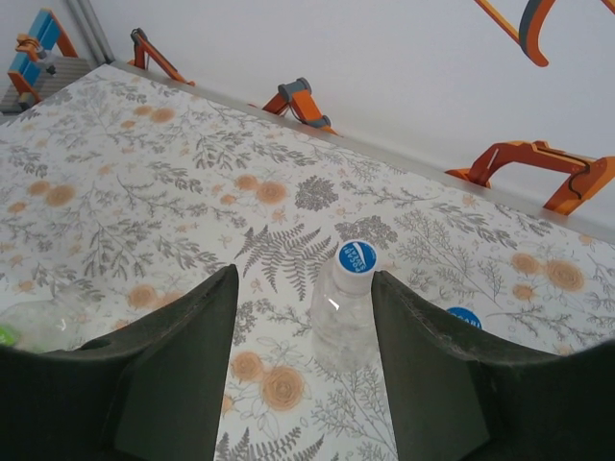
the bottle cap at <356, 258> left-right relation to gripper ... right
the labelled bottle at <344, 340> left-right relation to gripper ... right
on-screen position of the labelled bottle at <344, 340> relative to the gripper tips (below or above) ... below
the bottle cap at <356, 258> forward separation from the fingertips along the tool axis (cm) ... 6.4
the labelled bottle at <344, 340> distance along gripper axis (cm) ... 4.7
